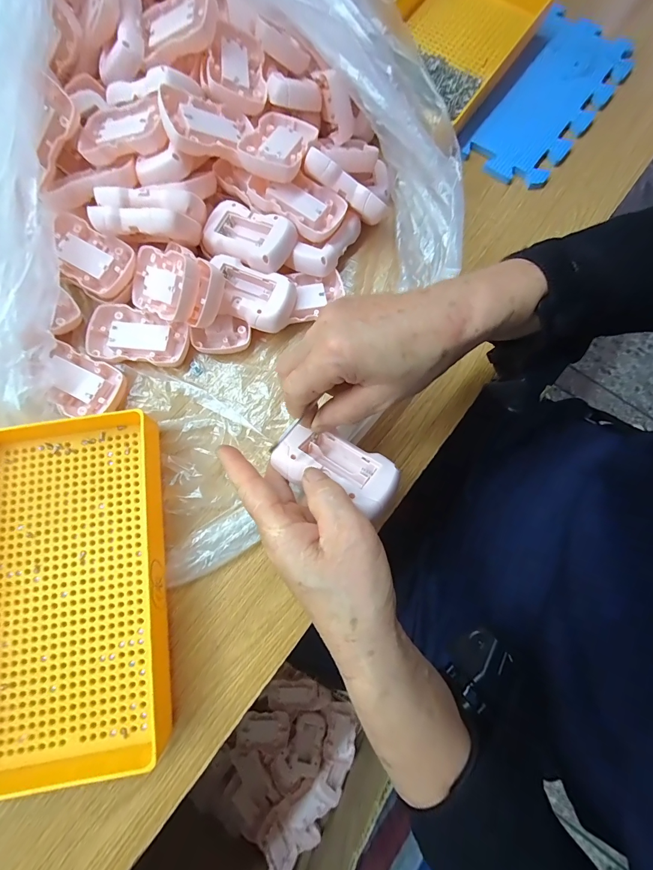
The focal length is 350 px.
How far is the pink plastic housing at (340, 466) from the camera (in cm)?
24.8
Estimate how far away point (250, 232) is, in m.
0.318
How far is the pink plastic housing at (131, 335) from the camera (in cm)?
32.7
